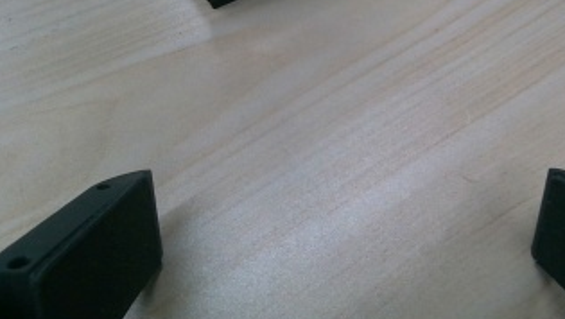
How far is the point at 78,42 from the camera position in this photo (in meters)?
0.115

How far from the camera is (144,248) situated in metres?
0.073

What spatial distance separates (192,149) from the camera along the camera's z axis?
9.7 centimetres

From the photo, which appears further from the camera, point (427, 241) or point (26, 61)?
point (26, 61)

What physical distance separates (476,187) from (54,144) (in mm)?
102

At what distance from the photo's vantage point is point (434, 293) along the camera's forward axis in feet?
0.256

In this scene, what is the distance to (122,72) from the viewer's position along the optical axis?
10.9 centimetres

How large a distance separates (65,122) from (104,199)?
1.86 inches

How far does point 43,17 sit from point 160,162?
0.065 m

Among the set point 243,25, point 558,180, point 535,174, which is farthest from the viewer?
point 243,25

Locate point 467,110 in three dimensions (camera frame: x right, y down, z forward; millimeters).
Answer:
(48, -13, 97)

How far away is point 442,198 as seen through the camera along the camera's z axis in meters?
0.087

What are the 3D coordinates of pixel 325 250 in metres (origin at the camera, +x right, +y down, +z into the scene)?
(0.009, 0.019, 0.083)

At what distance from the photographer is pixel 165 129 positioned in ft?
0.327

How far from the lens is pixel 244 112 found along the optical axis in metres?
0.101

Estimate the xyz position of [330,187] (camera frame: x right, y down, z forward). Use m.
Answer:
(0.011, 0.006, 0.090)

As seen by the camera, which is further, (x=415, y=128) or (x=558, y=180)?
(x=415, y=128)

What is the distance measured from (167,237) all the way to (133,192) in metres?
0.020

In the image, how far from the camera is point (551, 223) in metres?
0.068

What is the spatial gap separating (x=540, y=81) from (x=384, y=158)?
50mm

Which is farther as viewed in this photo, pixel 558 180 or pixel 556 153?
pixel 556 153

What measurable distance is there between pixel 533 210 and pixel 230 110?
0.076 metres

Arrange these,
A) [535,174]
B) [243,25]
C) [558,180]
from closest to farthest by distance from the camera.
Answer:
1. [558,180]
2. [535,174]
3. [243,25]
